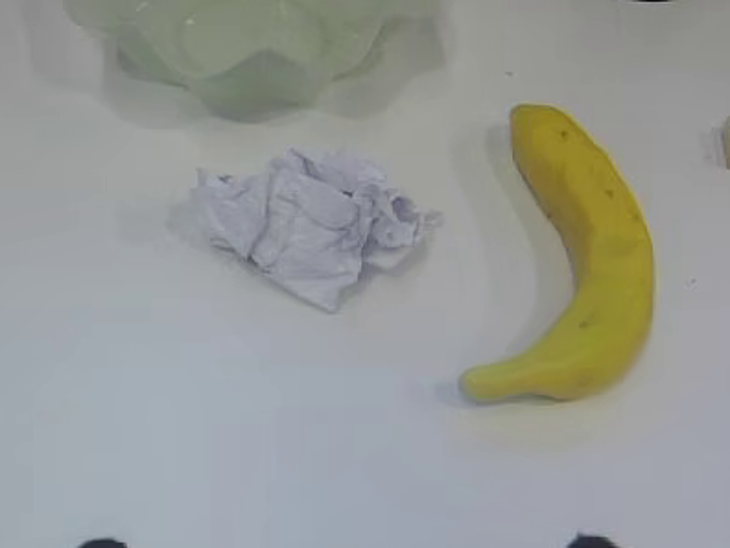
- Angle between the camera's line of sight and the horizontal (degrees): 48°
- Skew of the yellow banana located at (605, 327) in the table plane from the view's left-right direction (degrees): 78°
